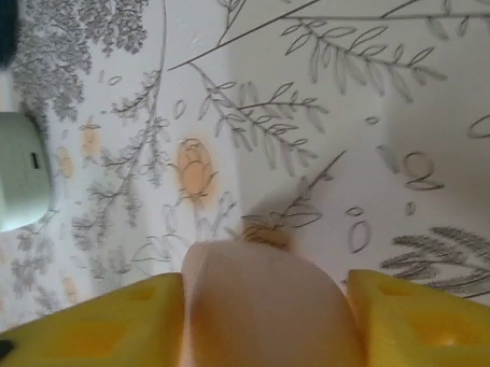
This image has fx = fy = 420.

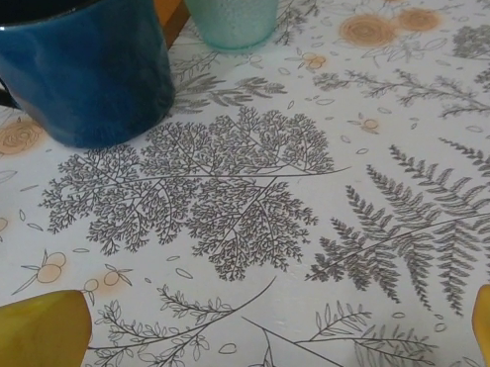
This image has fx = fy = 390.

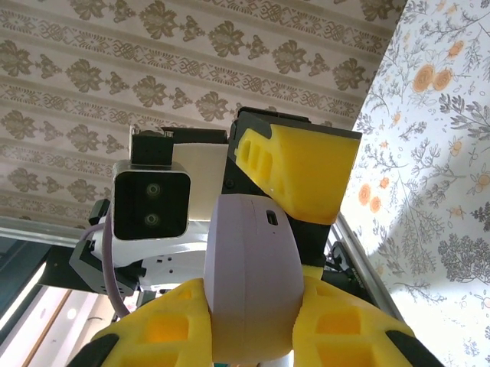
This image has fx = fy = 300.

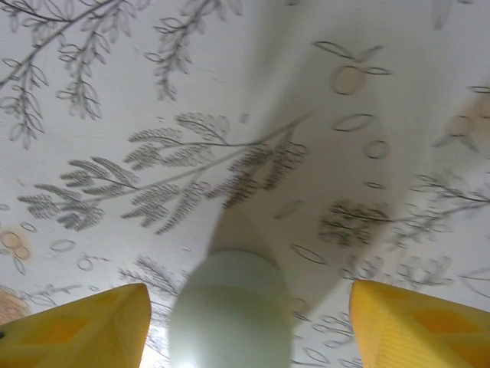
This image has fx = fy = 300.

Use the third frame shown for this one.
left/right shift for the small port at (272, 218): Right by 7 mm.
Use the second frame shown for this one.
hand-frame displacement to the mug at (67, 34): Left by 88 mm; up by 52 mm; forward by 98 mm.
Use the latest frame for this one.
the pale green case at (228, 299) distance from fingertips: 12 mm.
